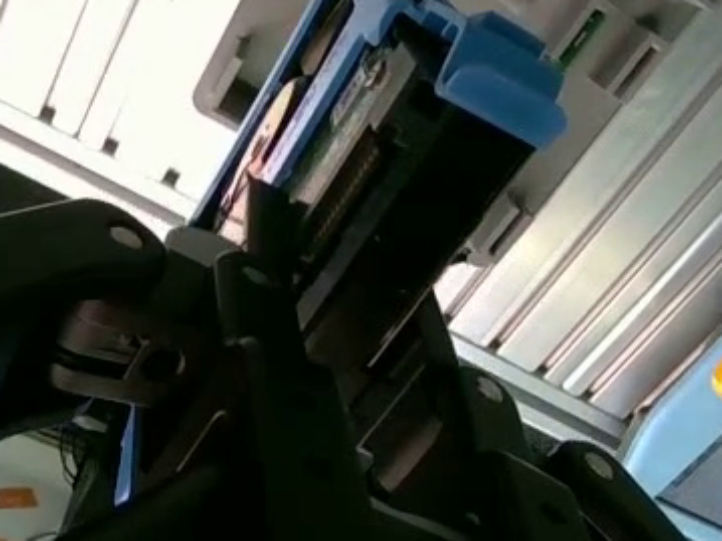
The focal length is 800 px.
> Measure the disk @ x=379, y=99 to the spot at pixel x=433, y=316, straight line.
Somewhere around 3.9 centimetres.
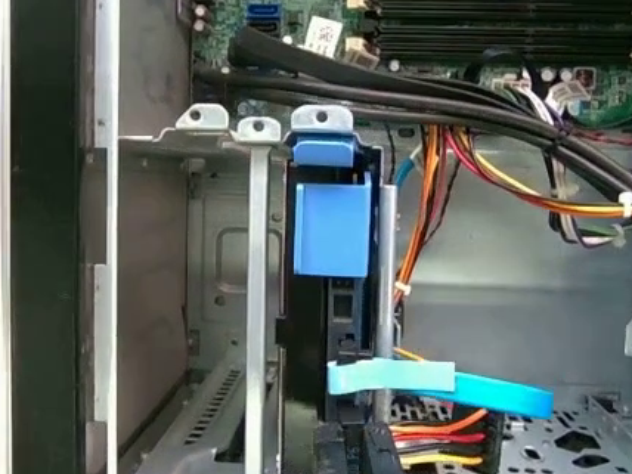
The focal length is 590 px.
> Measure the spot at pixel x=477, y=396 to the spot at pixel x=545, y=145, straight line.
Somewhere around 12.4 centimetres.
